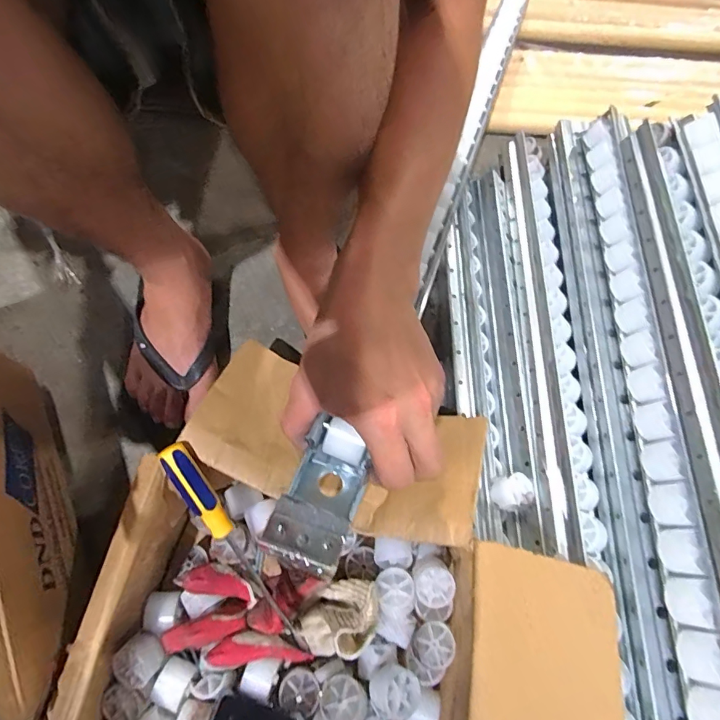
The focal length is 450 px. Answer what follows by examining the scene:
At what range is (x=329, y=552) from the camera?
0.245m

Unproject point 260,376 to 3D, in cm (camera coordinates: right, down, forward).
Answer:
(-9.6, 1.6, 42.8)

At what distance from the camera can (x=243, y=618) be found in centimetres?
39.6

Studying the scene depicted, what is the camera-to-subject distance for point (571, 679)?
324 mm

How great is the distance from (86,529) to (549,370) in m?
0.496

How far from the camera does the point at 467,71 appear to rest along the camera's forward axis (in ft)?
0.969

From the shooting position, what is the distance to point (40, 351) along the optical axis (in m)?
0.517

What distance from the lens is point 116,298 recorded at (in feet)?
1.807

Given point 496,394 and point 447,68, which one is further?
point 496,394

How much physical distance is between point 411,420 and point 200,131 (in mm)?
576

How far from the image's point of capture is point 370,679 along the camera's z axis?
377 millimetres

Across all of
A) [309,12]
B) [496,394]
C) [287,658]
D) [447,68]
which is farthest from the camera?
[496,394]

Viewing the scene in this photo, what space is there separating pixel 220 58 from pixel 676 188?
43.6 cm

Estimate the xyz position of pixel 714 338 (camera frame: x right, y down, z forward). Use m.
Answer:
(0.300, -0.018, 0.377)

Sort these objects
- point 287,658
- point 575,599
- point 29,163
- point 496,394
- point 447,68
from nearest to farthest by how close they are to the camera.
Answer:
point 29,163
point 447,68
point 575,599
point 287,658
point 496,394

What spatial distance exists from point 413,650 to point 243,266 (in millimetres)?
459

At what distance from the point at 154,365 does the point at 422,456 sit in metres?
0.327

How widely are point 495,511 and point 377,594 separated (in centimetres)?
13.3

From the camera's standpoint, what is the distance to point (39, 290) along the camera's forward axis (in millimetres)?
552

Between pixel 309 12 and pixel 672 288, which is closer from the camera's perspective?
pixel 309 12

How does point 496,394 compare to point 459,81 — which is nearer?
point 459,81

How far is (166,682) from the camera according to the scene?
375 millimetres

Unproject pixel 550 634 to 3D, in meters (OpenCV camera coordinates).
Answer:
(0.141, 0.202, 0.328)
